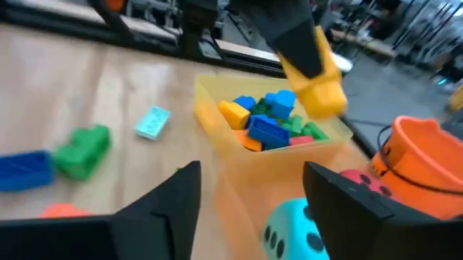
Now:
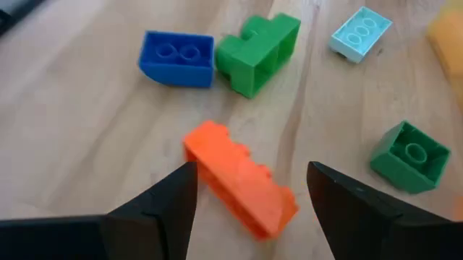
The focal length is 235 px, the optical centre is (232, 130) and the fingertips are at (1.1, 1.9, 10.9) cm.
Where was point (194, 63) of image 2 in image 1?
[35, 170]
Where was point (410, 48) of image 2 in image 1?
[186, 124]
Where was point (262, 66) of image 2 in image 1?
[91, 158]
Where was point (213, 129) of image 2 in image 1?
[61, 207]
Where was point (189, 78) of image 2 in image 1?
[33, 181]
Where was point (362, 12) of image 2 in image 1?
[152, 110]
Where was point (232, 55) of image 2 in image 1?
[67, 157]
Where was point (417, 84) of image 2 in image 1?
[192, 143]
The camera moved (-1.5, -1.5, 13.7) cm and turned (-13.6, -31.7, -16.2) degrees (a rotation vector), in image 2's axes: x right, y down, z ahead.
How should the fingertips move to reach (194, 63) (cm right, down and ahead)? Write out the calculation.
Match in image 1: (35, 170)
Lens distortion: small
Without the rotation = (35, 170) rotated by (13.6, 31.7, 16.2) degrees = (201, 82)
Disparity in y = 82 - 63 = 19 px
Pixels from centre = 82 - 130 = -48 px
Depth = (focal length * move down - pixels from centre * move ahead) / disparity = (235 * (-1.5) - (-48) * 13.7) / 19 = (-352.5 - (-657.6)) / 19 = 305.1 / 19 = 16.1 cm
Right of the camera = (x - centre x) * depth / focal length = (194 - 232) * 16.1 / 235 = -2.6 cm
Down from the camera = (y - centre y) * depth / focal length = (63 - 130) * 16.1 / 235 = -4.6 cm
From the fingertips = (right, down, depth) - fingertips = (-2.6, -4.6, 16.1) - (1.1, 1.9, 10.9) = (-3.7, -6.5, 5.2) cm
Between the fingers? no
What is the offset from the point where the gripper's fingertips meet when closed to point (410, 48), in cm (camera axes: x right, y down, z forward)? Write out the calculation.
Match in image 1: (186, 124)
Lens distortion: small
Without the rotation = (186, 124) rotated by (13.6, 31.7, 16.2) degrees = (333, 70)
Disparity in x = 333 - 410 = -77 px
Pixels from centre = 333 - 232 = 101 px
Depth = (focal length * move right - pixels from centre * move ahead) / disparity = (235 * (-1.5) - 101 * 13.7) / (-77) = (-352.5 - 1383.7) / (-77) = -1736.2 / (-77) = 22.5 cm
Right of the camera ≈ 17.2 cm
Down from the camera ≈ -8.0 cm
From the fingertips = (right, down, depth) - fingertips = (17.2, -8.0, 22.5) - (1.1, 1.9, 10.9) = (16.1, -9.9, 11.6) cm
Between the fingers? no
